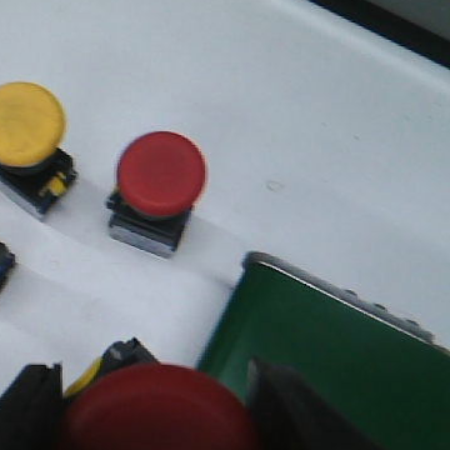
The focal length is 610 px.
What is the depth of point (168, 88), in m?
0.349
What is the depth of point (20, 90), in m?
0.260
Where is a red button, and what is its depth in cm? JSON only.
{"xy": [160, 168], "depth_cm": 25.5}
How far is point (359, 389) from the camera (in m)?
0.243
